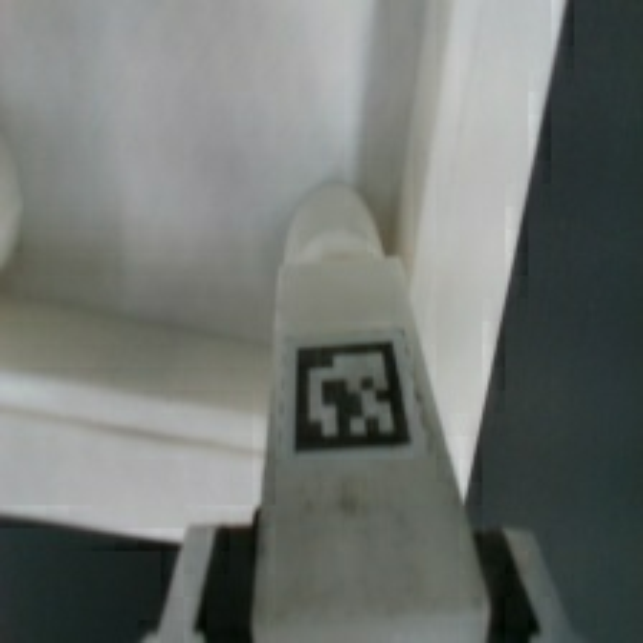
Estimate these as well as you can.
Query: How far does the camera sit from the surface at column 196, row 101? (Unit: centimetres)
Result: 13.9
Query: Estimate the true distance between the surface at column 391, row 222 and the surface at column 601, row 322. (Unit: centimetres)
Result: 8.1
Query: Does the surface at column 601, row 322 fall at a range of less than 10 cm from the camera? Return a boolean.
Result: False
